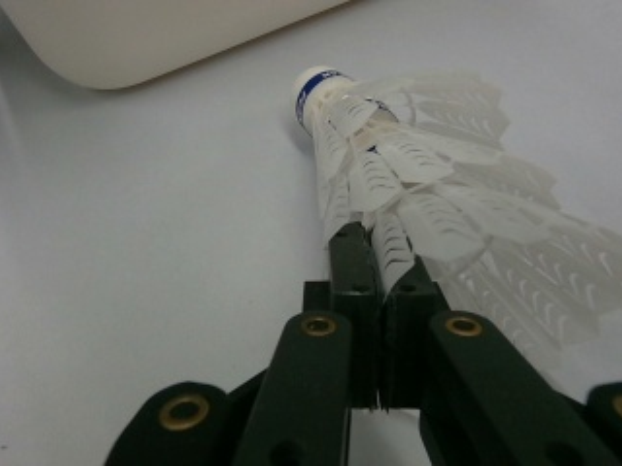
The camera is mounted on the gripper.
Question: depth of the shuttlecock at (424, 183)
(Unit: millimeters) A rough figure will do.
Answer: 95 mm.

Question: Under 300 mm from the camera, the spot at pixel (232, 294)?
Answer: Yes.

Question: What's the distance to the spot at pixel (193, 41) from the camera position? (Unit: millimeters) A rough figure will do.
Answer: 187 mm.

